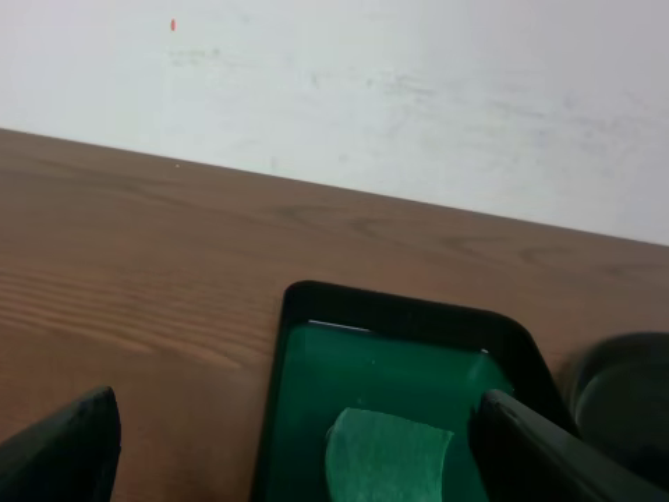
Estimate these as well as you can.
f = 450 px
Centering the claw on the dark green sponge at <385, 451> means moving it two inches to the right and five inches down.
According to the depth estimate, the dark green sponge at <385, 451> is ten inches from the camera.
